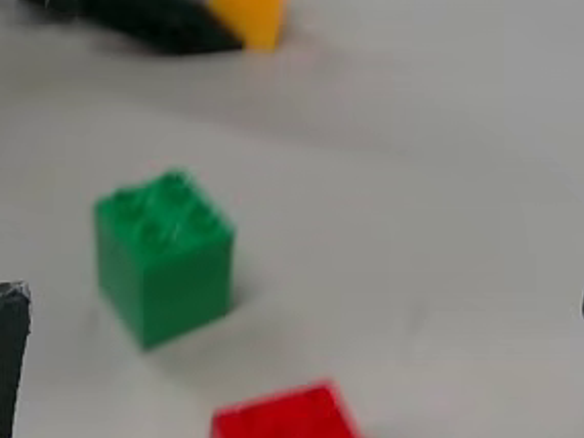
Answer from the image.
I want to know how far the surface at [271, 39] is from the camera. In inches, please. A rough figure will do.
I'd estimate 14 in.

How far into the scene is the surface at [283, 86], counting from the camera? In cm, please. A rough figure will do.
It's about 34 cm away.

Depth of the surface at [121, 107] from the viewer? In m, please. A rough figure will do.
It's 0.32 m away.

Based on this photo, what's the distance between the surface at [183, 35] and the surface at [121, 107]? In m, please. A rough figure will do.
I get 0.05 m.

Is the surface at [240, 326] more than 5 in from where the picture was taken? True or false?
true

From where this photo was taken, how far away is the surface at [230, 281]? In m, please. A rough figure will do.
The depth is 0.24 m.

